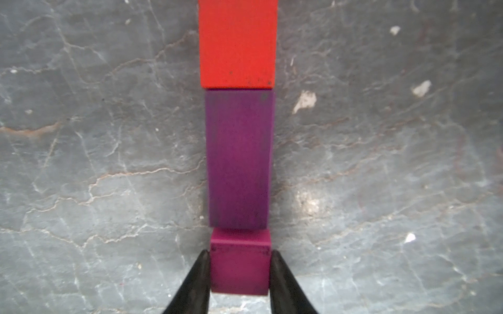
In this picture, how far from the camera is the magenta block located at (240, 249)? Answer in metres. Roughly is fine. Format: JSON
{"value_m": 0.08}

In this picture, how far from the camera is the long purple block located at (240, 111)? Answer in metres. Roughly is fine. Format: JSON
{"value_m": 0.07}

In this picture, how far from the camera is the red block located at (238, 24)? Answer in metres. Roughly is fine. Format: JSON
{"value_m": 0.06}

Which direction along the image's vertical axis must the gripper shift to point at the long purple block located at (240, 111)? Format: JSON
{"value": "up"}

Give the two-axis move, ignoring depth, that centers the gripper on the red block located at (238, 24). Answer in metres. Roughly is fine. Format: JSON Positive means left and down.
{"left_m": 0.00, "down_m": -0.10}

wrist cam says up or down from the gripper axis for the magenta block located at (240, 249)? Format: JSON
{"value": "up"}

